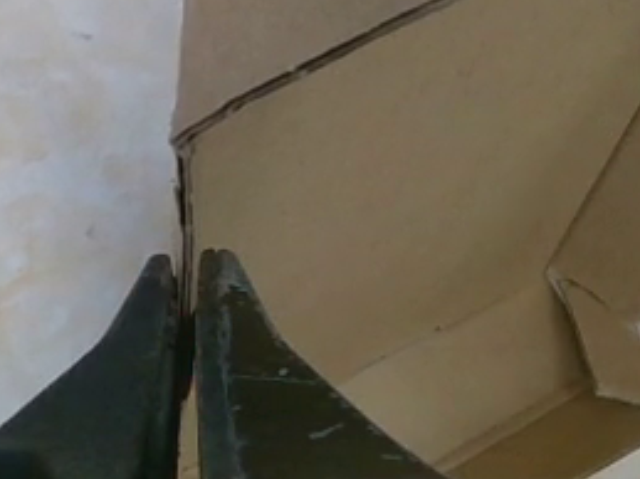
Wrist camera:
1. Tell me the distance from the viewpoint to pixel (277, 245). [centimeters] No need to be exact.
18 centimeters
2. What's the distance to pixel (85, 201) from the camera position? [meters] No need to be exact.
0.31 meters
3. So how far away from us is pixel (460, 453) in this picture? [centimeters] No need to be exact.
29 centimeters
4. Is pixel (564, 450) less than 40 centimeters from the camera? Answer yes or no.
Yes
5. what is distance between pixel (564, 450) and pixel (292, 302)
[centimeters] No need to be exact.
11 centimeters
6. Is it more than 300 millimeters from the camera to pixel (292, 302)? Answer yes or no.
No
